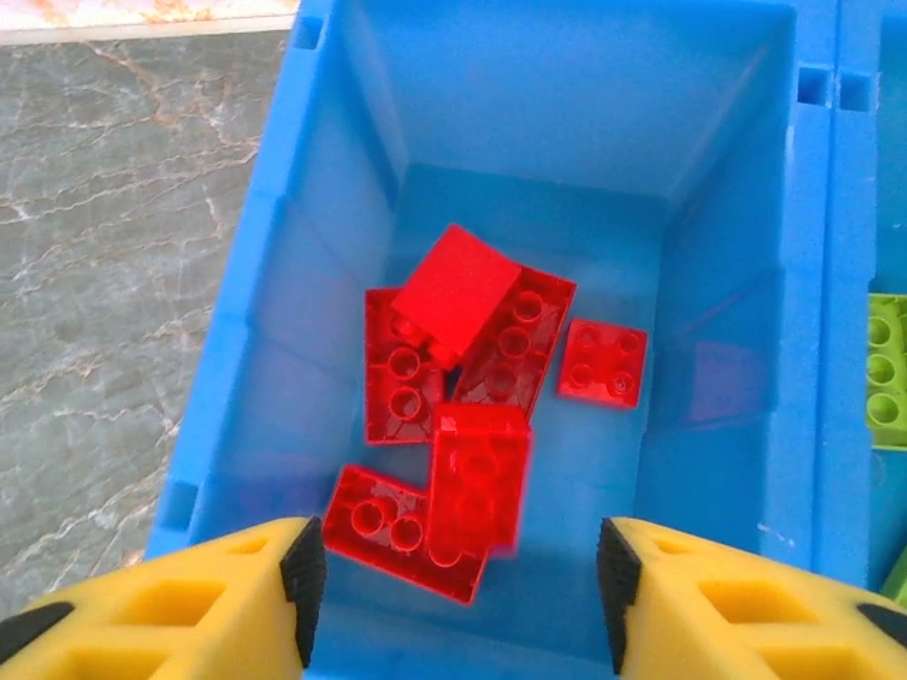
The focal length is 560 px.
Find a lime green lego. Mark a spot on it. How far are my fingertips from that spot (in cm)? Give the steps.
Where the fingertips would meet: at (461, 543), depth: about 9.3 cm
Lime green lego: at (886, 361), depth: about 22.5 cm
Ahead = object depth - fingertip depth = 22.5 - 9.3 = 13.2 cm
Right of the fingertips: about 17.4 cm
Down from the fingertips: about -2.4 cm
Straight-line distance = sqrt(ahead^2 + right^2 + down^2) = sqrt(13.2^2 + 17.4^2 + (-2.4)^2) = 22.0 cm
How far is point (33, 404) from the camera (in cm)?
25.8
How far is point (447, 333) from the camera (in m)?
0.19
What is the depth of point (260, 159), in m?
0.15
